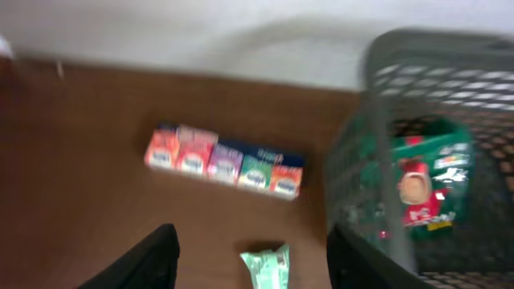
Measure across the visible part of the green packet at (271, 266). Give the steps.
Actual size ≈ 6.6 cm
Endpoints: (248, 268), (288, 266)
Apparent size = √((288 - 248)² + (268 - 266)²) = 40 px
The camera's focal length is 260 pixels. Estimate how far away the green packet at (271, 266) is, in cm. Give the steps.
Depth = focal length × actual size / apparent size = 260 × 6.6 / 40 = 42.9 cm
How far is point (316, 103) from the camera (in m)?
0.56
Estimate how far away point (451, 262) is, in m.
0.44
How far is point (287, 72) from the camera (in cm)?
53.9
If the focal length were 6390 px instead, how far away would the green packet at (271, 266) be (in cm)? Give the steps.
Depth = focal length × actual size / apparent size = 6390 × 6.6 / 40 = 1054.3 cm
